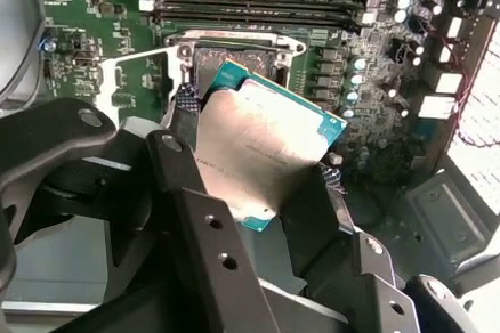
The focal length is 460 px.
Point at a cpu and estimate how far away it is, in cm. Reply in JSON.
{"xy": [268, 146], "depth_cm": 14.4}
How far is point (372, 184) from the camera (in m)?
0.394
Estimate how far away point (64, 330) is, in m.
0.063
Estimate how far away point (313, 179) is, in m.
0.150
